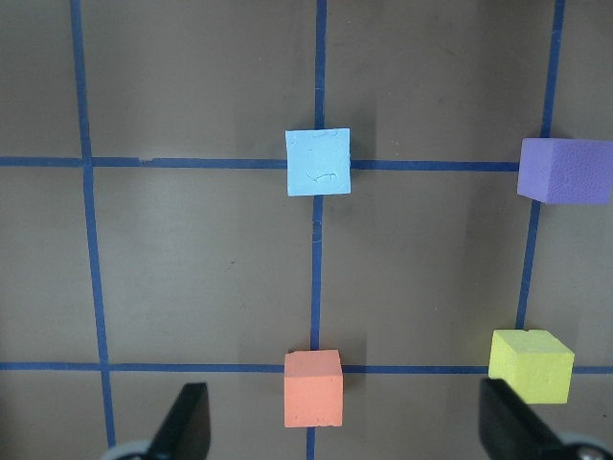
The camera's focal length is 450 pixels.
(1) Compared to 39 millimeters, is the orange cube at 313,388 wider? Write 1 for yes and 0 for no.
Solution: 1
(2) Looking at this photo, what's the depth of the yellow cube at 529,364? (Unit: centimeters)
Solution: About 46.2 centimeters
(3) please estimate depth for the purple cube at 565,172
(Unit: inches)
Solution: About 16.3 inches
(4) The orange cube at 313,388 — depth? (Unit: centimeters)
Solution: About 46.6 centimeters
